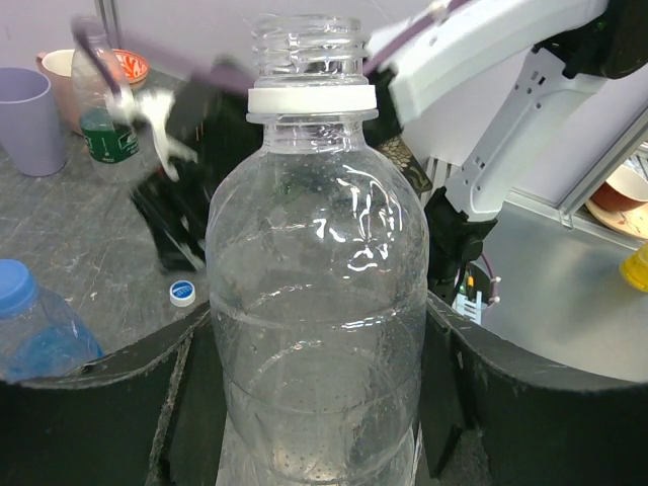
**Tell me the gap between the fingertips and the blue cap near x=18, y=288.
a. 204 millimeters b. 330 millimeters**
a

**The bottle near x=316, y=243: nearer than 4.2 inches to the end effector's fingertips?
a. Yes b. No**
a

